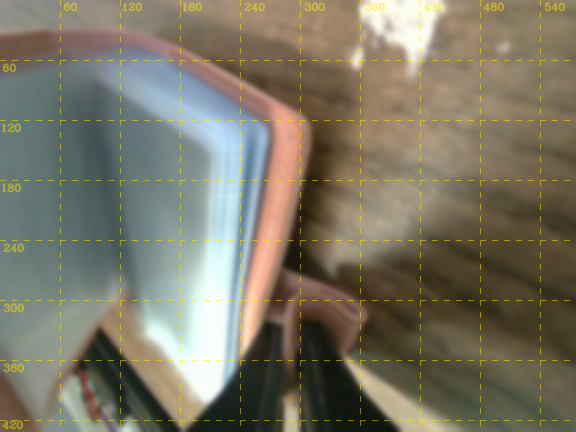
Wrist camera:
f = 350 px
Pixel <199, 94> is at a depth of 86 millimeters.
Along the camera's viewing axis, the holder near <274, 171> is 79 millimeters out.
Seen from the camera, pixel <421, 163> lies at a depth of 63 millimeters.
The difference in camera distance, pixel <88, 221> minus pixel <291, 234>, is 40 millimeters.
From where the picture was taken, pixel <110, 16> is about 116 millimeters away.
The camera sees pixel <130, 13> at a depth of 108 millimeters.
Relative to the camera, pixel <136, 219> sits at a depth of 124 millimeters.
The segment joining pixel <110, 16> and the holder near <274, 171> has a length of 89 millimeters.
